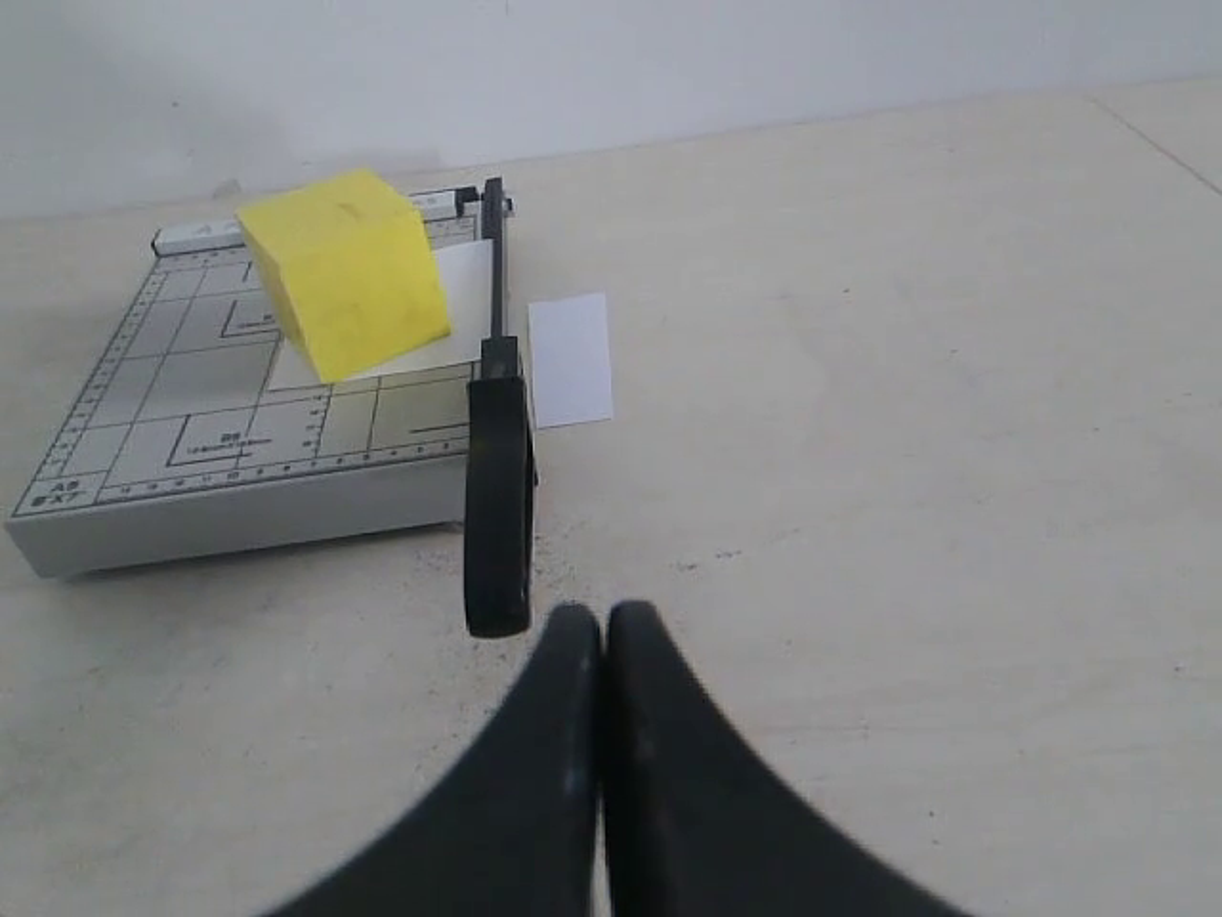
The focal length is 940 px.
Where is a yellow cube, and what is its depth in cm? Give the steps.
Position in the image: (346, 262)
Opposite edges: (316, 184), (385, 360)
Size in the image = √((385 − 316)² + (360 − 184)²) = 189 px
Real size ≈ 8.1 cm
Depth = focal length × real size / size in the image = 940 × 8.1 / 189 = 40.3 cm
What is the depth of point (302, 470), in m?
0.352
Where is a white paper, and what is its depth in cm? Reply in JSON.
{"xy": [569, 348], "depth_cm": 46.4}
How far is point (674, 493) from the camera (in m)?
0.376
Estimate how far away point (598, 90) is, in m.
0.623
